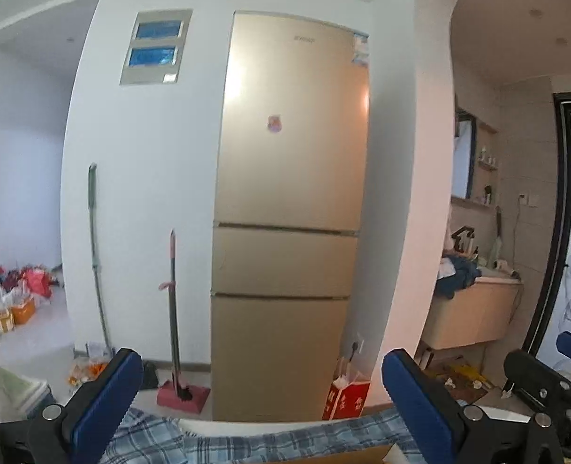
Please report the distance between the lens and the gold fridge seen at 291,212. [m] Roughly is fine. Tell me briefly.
About 1.0 meters from the camera.
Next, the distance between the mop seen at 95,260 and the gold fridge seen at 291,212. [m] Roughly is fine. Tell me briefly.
1.1 meters
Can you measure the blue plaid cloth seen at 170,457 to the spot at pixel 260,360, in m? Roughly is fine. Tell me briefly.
Approximately 0.8 meters.
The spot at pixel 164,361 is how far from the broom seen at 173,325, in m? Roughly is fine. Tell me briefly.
Best guess: 0.6 meters.
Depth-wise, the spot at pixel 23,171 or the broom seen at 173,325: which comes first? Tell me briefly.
Should be the broom seen at 173,325.
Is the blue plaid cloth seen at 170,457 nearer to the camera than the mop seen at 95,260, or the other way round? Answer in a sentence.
The blue plaid cloth is closest.
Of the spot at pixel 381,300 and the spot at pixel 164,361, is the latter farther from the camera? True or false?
true
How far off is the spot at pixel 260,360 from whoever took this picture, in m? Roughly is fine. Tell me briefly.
Maybe 1.1 meters.
